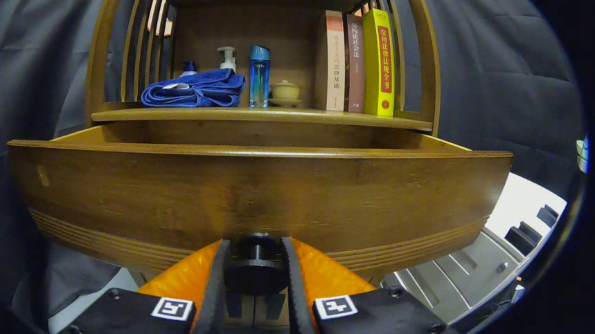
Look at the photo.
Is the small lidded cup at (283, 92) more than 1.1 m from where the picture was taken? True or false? False
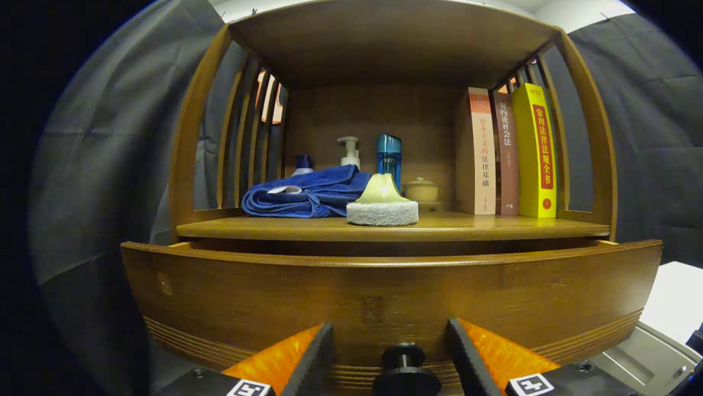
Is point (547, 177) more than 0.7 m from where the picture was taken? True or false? False
